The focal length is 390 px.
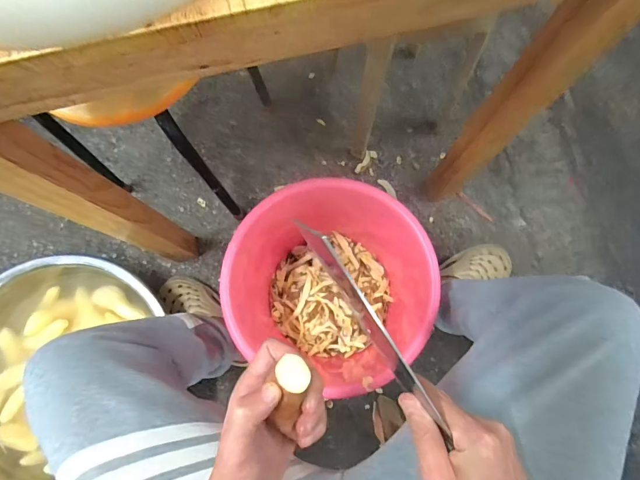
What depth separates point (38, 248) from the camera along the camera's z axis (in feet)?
3.151

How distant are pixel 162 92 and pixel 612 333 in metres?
0.653

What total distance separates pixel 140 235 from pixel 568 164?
3.476 ft

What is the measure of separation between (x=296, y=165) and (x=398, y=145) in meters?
0.275

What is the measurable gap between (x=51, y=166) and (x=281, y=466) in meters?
0.422

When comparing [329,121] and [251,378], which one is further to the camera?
[329,121]

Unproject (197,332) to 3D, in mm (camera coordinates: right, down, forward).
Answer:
(-218, 166, 689)

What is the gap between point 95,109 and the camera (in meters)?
0.591

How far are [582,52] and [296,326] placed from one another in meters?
0.668

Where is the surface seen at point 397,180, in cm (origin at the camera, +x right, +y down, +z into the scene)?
(20.0, -15.5, 99.9)

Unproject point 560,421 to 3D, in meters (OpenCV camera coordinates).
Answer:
(0.243, 0.183, 0.390)

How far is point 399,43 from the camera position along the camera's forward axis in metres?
1.050

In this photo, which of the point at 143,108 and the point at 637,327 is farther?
the point at 143,108

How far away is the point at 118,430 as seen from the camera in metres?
0.408

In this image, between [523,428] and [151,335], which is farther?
[151,335]

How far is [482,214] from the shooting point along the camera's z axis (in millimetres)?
981

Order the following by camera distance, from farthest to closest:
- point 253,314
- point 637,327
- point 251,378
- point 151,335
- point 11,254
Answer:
point 11,254 > point 253,314 > point 151,335 > point 637,327 > point 251,378

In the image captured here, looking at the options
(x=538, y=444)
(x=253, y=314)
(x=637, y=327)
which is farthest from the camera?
(x=253, y=314)

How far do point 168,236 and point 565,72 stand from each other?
2.486 ft

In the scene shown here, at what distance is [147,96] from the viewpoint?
1.856 feet

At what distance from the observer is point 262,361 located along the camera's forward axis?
0.325m

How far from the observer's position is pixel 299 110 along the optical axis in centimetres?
108.3

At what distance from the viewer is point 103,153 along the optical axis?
1031mm
